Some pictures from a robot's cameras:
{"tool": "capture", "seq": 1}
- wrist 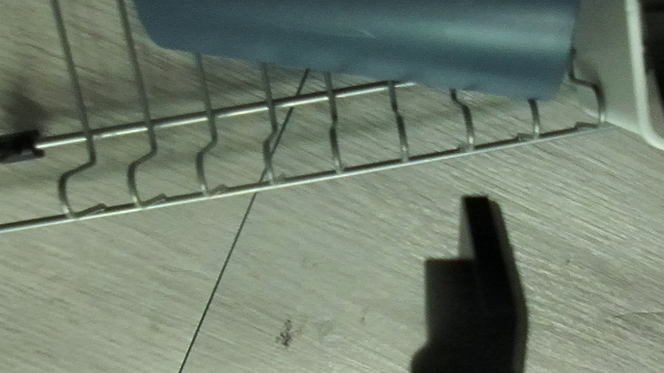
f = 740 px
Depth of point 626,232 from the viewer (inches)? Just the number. 13.6
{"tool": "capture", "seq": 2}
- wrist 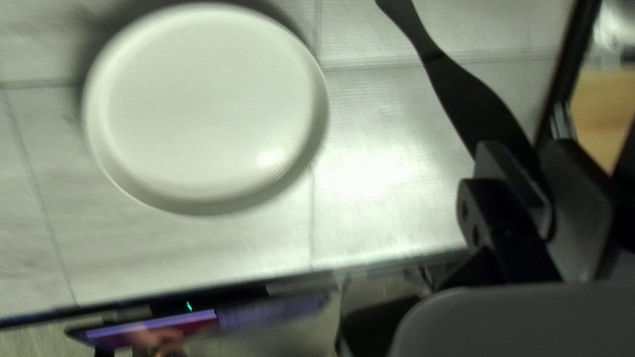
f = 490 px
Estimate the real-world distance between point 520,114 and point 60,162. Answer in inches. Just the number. 21.9
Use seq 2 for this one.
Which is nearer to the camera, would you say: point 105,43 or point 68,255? point 105,43
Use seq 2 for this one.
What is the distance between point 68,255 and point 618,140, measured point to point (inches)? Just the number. 30.1
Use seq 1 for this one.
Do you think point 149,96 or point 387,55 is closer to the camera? point 387,55
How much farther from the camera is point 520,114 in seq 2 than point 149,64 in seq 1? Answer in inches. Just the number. 11.6
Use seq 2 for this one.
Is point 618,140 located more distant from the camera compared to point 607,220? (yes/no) Yes
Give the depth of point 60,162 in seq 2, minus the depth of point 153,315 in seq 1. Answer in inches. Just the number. 6.6
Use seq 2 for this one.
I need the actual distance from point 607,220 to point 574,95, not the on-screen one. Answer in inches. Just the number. 23.5
